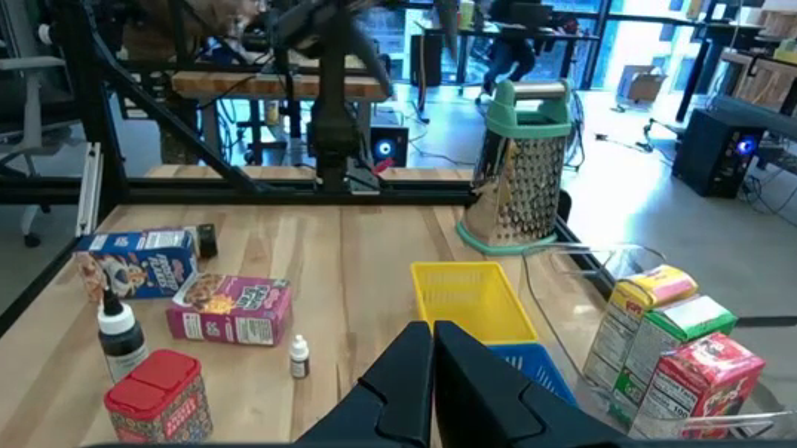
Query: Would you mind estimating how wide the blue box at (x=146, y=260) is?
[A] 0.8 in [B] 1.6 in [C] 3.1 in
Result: C
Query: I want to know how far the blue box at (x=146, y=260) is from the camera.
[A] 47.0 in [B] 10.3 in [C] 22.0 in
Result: C
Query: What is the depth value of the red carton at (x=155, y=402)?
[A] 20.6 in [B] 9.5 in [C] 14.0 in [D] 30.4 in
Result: C
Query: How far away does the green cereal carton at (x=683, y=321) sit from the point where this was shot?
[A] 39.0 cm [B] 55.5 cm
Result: A
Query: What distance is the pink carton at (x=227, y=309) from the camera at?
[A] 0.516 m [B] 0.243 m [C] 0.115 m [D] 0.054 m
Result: A
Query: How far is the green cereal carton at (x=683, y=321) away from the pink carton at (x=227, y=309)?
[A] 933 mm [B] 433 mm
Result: B
